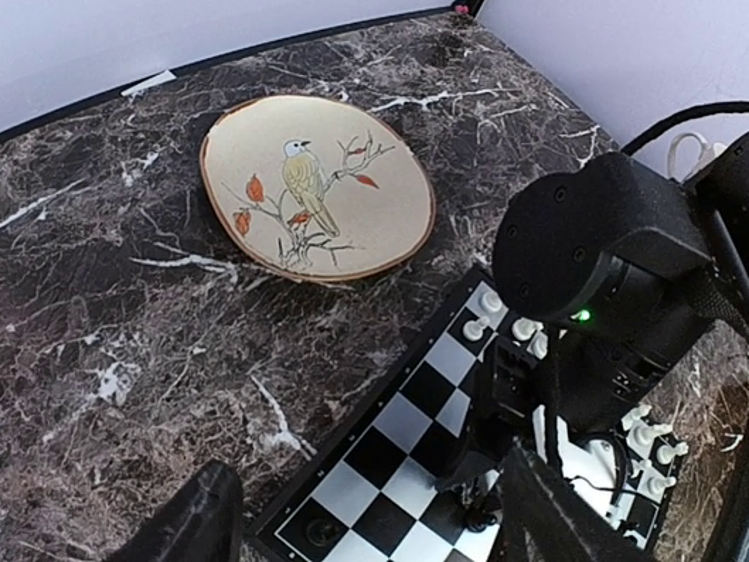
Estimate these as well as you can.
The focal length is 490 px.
The lateral correction needed for the bird painting @ column 319, row 188 is to the left.
The remaining forward travel before the fingers are even with the bird painting @ column 319, row 188 is 323 mm.
